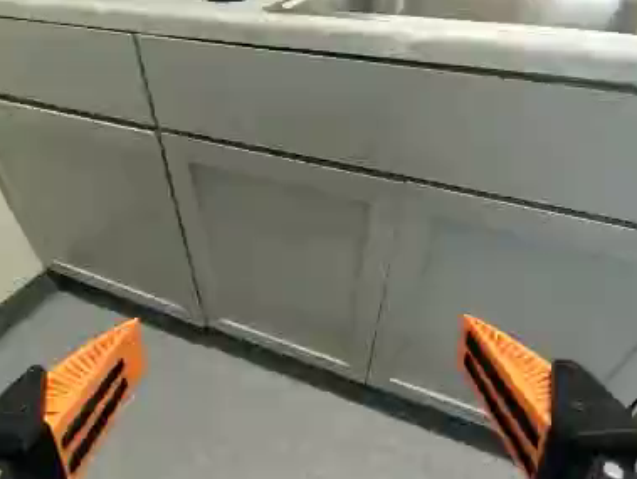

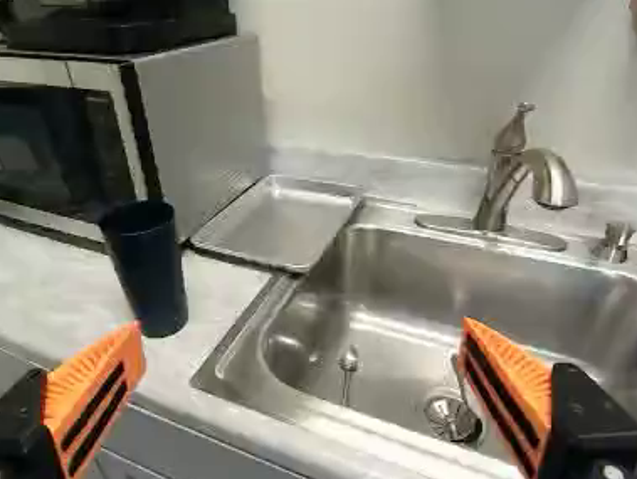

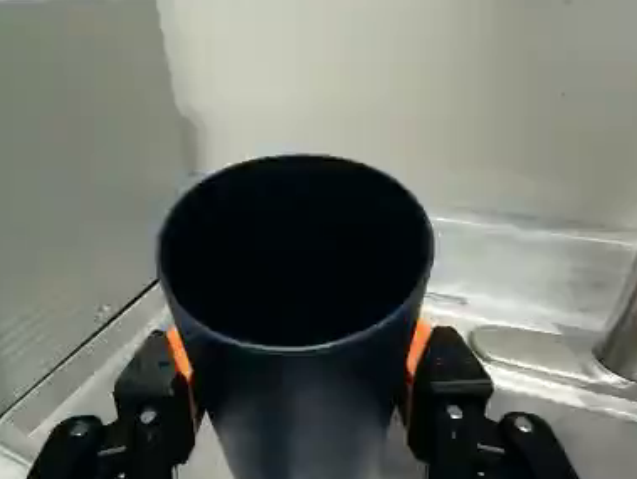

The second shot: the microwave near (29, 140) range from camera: 60.8 cm.
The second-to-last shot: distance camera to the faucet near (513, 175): 63.8 cm.
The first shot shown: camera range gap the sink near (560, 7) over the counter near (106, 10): 18.1 cm.
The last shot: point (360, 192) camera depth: 14.6 cm.
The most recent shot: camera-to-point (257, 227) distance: 16.1 cm.
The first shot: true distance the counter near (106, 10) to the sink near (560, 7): 82.5 cm.
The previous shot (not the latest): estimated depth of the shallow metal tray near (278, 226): 77.7 cm.
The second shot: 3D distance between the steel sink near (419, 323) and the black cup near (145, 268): 55.3 cm.
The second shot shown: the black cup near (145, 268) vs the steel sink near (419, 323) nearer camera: The black cup.
